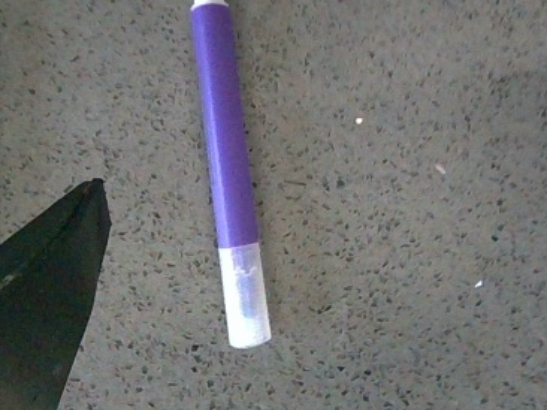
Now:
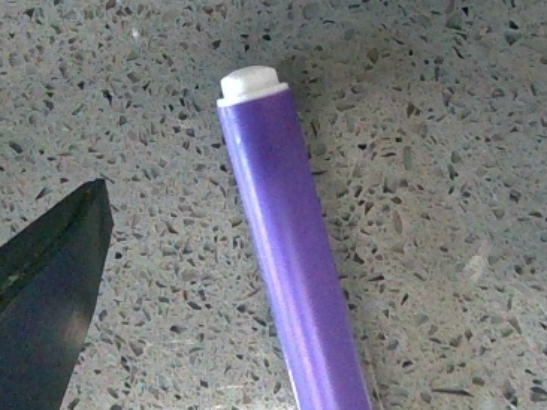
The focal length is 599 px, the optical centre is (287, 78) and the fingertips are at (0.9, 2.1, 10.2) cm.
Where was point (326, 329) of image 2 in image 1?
[228, 150]
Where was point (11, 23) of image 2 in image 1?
out of view
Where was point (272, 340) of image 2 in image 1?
[198, 150]
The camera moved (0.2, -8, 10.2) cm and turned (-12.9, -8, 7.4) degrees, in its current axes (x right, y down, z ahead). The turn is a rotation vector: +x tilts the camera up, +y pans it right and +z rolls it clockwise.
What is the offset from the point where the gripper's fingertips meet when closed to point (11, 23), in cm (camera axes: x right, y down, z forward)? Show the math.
Match in image 1: out of view, so can't triangulate
Estimated depth ~ 13.7 cm
Right of the camera = (x - centre x) * depth / focal length = (11 - 287) * 13.7 / 599 = -6.3 cm
Down from the camera = (y - centre y) * depth / focal length = (23 - 78) * 13.7 / 599 = -1.3 cm
Offset = (right, down, depth) - fingertips = (-6.3, -1.3, 13.7) - (0.9, 2.1, 10.2) = (-7.2, -3.4, 3.5) cm
Is that point where the fingertips would close? no
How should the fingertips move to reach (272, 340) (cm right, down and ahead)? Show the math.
Match in image 1: (198, 150)
Lens distortion: small
Corrected for the turn = (198, 150) rotated by (12.9, 8, -7.4) degrees = (284, 20)
Disparity in y = 20 - 340 = -320 px
Pixels from centre = 20 - 78 = -58 px
Depth = (focal length * move down - pixels from centre * move ahead) / disparity = (599 * (-8) - (-58) * 10.2) / (-320) = (-4792 - (-591.6)) / (-320) = -4200.4 / (-320) = 13.1 cm
Right of the camera = (x - centre x) * depth / focal length = (272 - 287) * 13.1 / 599 = -0.3 cm
Down from the camera = (y - centre y) * depth / focal length = (340 - 78) * 13.1 / 599 = 5.7 cm
Offset = (right, down, depth) - fingertips = (-0.3, 5.7, 13.1) - (0.9, 2.1, 10.2) = (-1.2, 3.6, 2.9) cm
Is that point where the fingertips would close? no
